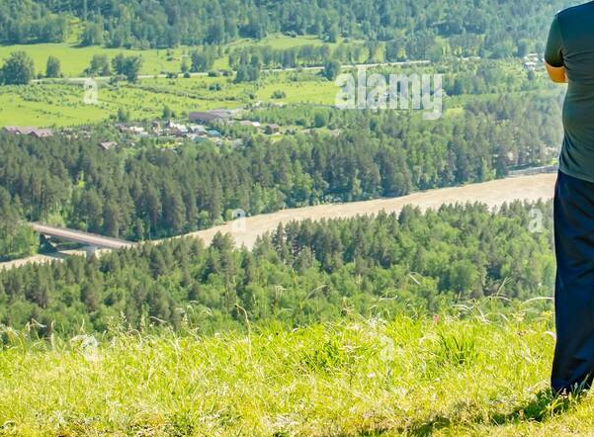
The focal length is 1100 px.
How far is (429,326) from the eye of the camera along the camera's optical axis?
10.5m

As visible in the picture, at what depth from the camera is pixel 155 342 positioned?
36.0ft

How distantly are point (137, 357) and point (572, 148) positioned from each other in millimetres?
4629

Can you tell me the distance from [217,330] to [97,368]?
235cm

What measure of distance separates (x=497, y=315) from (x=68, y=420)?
4.65 m

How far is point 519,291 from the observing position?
255 feet

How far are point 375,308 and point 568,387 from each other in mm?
4368

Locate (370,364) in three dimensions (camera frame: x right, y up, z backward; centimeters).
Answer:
(64, -125, -956)

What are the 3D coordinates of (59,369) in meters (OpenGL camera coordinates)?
(-2.12, -1.34, -10.20)

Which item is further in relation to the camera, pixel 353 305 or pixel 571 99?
pixel 353 305

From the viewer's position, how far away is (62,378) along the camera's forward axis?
973 centimetres

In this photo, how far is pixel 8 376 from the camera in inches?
404

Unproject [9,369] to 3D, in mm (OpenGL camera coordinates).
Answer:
(-2654, -1385, -10572)

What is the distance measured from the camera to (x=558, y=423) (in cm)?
756

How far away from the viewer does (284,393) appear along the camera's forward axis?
8904 millimetres

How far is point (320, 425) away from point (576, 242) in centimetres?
231

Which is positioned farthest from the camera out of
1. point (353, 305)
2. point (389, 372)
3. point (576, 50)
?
point (353, 305)

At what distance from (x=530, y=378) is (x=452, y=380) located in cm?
64

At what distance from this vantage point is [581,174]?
25.4 feet

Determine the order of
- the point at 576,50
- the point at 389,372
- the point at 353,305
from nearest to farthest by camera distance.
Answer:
the point at 576,50, the point at 389,372, the point at 353,305

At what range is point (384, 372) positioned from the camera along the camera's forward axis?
368 inches

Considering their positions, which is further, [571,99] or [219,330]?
[219,330]
